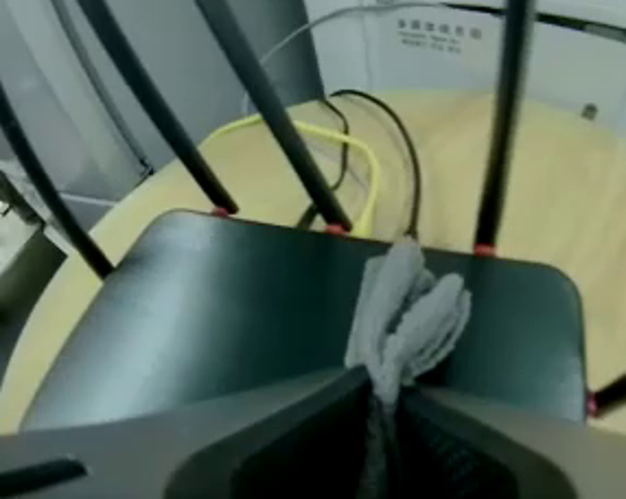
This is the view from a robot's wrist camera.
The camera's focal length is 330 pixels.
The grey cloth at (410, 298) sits 11.4cm from the camera.
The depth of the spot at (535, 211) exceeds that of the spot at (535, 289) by 7.5cm.
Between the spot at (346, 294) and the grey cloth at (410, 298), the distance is 4.0cm.
